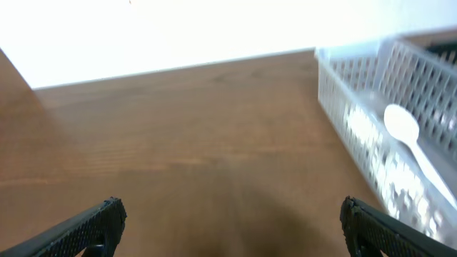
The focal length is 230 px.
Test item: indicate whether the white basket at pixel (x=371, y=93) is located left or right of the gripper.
right
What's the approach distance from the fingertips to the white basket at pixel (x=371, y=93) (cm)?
31.5 centimetres
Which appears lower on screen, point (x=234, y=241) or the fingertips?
point (x=234, y=241)
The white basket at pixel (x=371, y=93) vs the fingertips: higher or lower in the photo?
higher
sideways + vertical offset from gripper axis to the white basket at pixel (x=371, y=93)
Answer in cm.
right by 24.4 centimetres, then down by 4.7 centimetres
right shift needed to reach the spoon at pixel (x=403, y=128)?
yes
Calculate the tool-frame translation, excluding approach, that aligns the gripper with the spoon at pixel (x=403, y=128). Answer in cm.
right by 23.4 centimetres, then down by 6.4 centimetres
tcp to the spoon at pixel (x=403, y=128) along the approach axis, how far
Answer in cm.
20.9 centimetres
